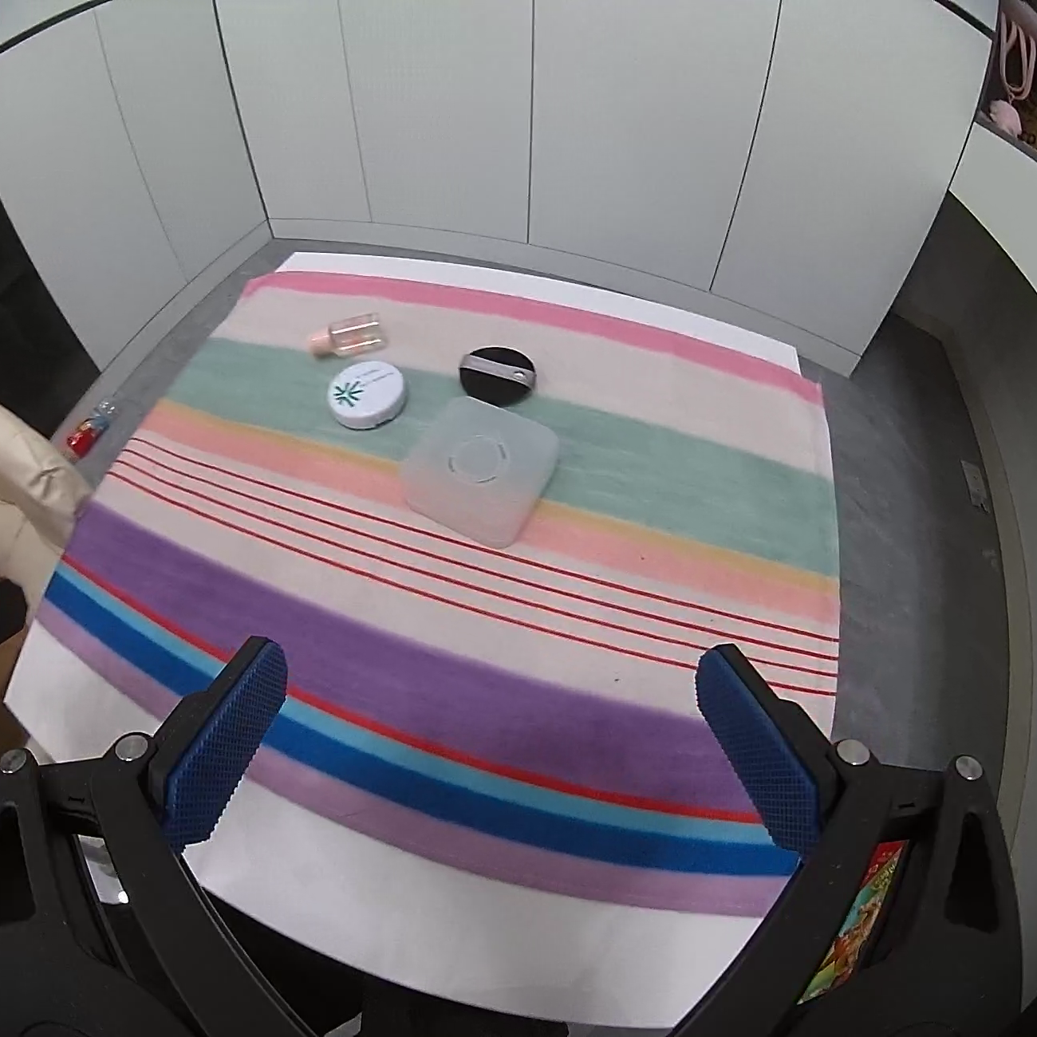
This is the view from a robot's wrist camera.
Which is physically smaller: the white round compact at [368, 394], or the striped cloth at [496, 715]?
white round compact
With respect to the image's vertical axis, is the white round compact displaced down or up from the striped cloth at [496, 715]?
up
